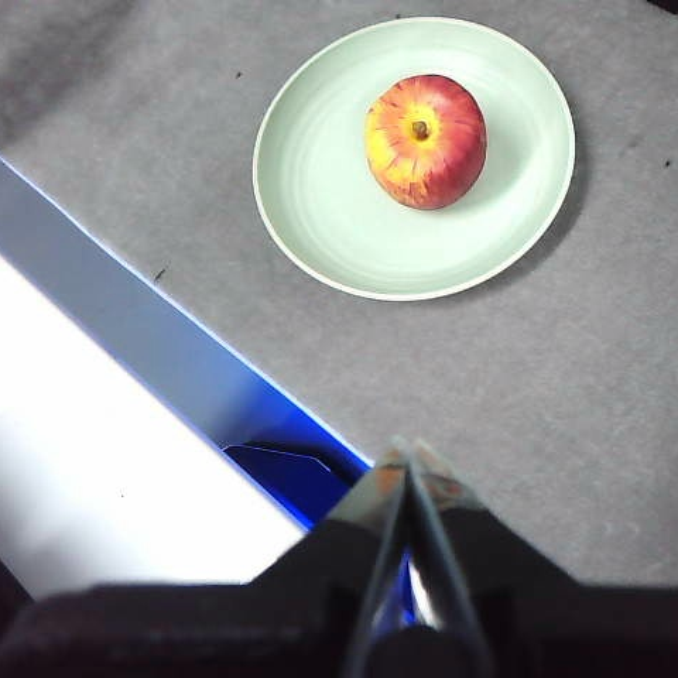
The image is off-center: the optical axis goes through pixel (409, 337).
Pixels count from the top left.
### Determine the vector, in cm, from the camera's origin to the apple, with components along x forward, y left, z up.
[35.4, -0.8, 11.5]

